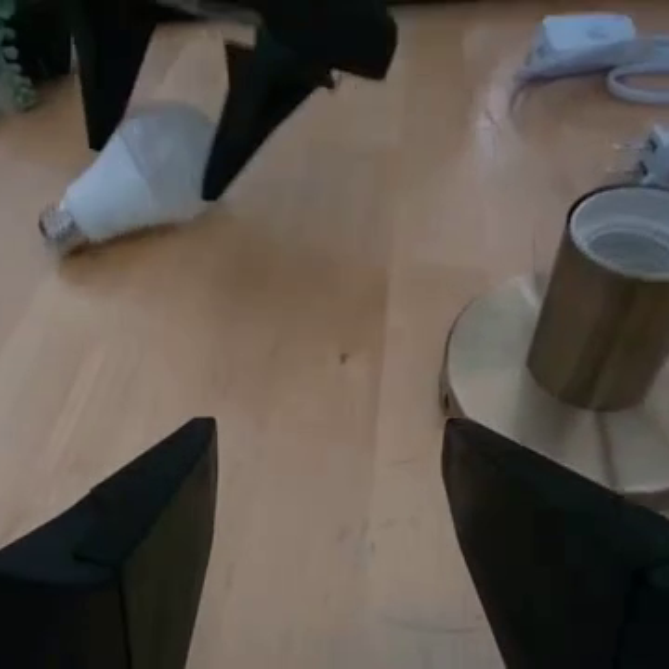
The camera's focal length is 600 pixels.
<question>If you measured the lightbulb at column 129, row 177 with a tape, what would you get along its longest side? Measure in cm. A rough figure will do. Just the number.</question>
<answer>9</answer>
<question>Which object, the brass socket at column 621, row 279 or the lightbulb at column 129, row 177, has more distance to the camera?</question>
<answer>lightbulb</answer>
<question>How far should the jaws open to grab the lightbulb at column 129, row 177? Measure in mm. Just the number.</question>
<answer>53</answer>
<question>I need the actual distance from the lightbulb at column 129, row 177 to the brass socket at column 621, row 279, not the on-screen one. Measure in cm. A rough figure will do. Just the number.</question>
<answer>22</answer>
